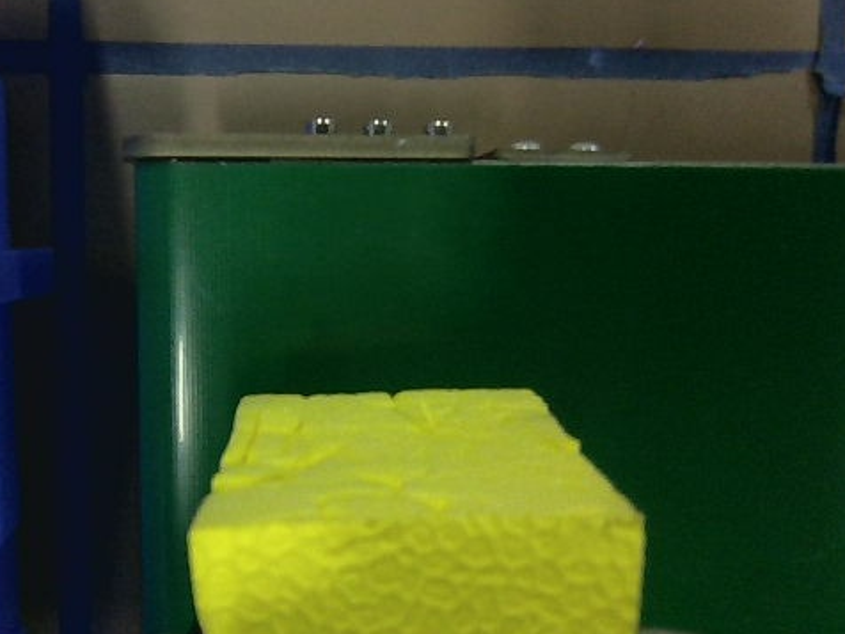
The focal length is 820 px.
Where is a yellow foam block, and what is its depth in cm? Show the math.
Pixel: (416, 554)
Endpoints: (190, 554), (641, 554)
Apparent span = 641 - 190 = 451 px
True span ≈ 6.3 cm
Depth = focal length × true span / apparent span = 820 × 6.3 / 451 = 11.5 cm
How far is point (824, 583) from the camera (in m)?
0.210
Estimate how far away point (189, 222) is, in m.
0.193
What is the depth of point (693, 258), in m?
0.201
